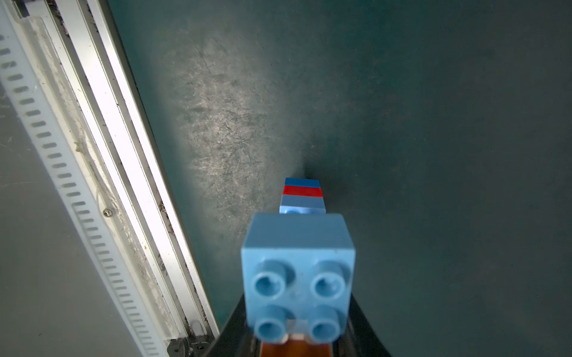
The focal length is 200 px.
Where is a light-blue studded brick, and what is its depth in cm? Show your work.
Pixel: (298, 250)
Endpoints: (243, 277), (352, 278)
Size in pixels = √((352 - 243)² + (278 - 277)²) = 109 px
Physical size ≈ 3.3 cm
Distance from the camera = focal length · physical size / size in pixels = 200 · 3.3 / 109 = 6.1 cm
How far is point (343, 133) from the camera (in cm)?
21.9
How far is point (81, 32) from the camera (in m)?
0.20
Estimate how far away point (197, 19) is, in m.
0.19
